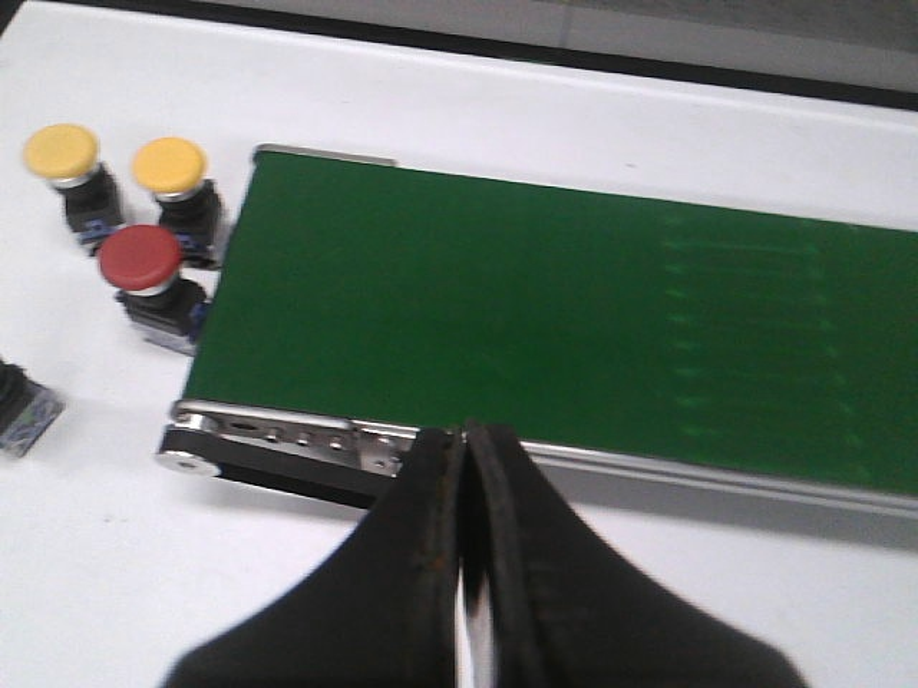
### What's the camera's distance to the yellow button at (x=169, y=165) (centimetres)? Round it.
37 centimetres.

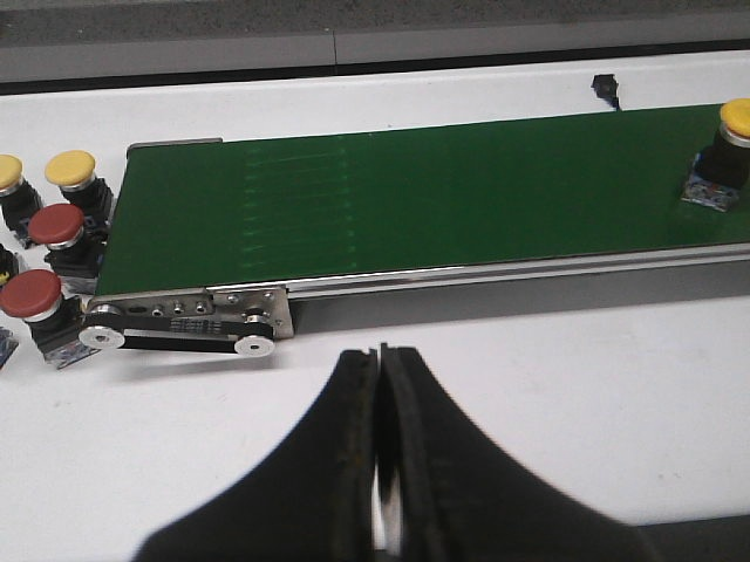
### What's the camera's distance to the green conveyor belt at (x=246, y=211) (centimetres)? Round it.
43 centimetres.

